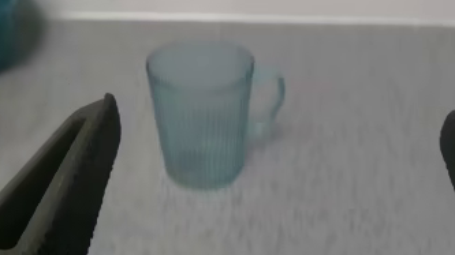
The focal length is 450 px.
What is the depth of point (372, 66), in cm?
56.8
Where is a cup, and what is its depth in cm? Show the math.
Position in the image: (204, 72)
Opposite edges: (209, 42), (233, 179)
Apparent size = sqrt((233 - 209)**2 + (179 - 42)**2) = 139 px
Physical size ~ 12.1 cm
Depth = focal length * physical size / apparent size = 450 * 12.1 / 139 = 39.2 cm
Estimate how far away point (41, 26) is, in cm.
64.1
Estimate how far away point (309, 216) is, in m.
0.369
